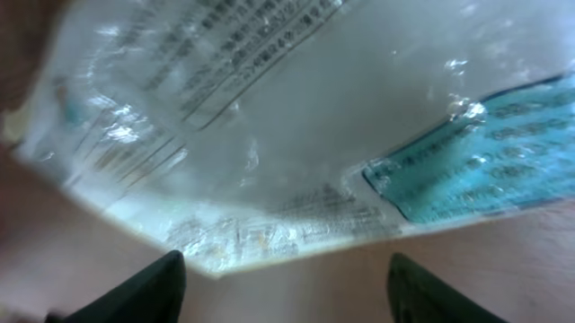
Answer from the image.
Prompt: Is the teal pack @ (490, 165) sitting left or right of the fingertips?
Response: Right.

